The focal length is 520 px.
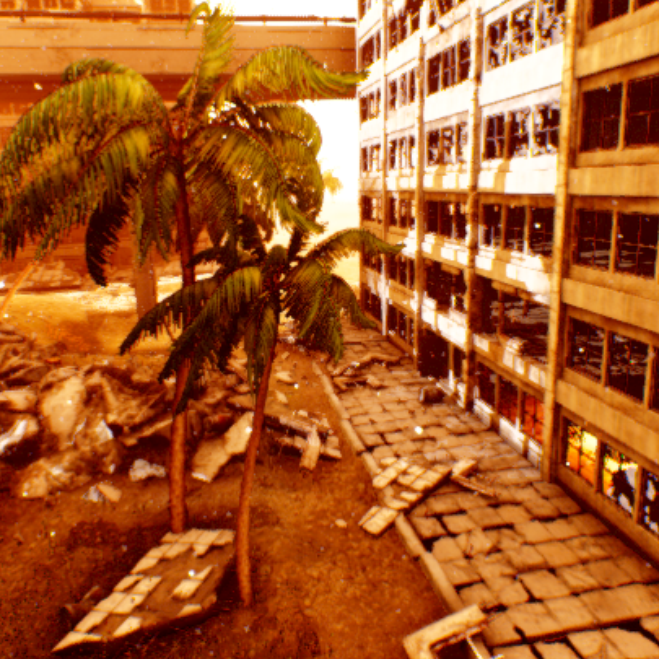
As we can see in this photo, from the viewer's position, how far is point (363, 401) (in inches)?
892

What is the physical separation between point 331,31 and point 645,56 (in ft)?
85.9

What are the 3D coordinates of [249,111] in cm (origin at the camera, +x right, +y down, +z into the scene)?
(-159, -432, 985)

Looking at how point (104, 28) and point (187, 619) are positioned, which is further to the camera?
point (104, 28)

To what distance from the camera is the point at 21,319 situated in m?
32.6

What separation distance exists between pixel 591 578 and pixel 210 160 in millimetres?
12558

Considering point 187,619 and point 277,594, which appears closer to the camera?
point 187,619

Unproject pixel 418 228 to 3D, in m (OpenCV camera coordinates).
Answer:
(4.11, -4.77, 24.14)

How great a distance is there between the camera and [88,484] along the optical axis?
16.2m

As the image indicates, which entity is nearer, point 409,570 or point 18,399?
point 409,570

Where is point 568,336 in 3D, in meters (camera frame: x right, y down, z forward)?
(6.77, 0.12, 15.30)

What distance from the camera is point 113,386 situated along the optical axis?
19.4m

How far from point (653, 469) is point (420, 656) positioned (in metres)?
6.87

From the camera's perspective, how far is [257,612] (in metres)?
11.7

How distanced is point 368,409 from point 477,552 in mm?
8667

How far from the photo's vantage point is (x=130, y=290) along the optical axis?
45715 mm

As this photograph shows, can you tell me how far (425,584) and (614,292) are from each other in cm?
836

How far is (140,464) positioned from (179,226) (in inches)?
377

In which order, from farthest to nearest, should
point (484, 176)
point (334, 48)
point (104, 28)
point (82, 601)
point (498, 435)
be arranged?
point (334, 48), point (104, 28), point (498, 435), point (484, 176), point (82, 601)

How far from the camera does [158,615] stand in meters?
11.1

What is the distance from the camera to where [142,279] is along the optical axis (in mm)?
37951

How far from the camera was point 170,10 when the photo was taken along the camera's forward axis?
5892cm

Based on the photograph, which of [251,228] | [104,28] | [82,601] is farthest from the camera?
[104,28]
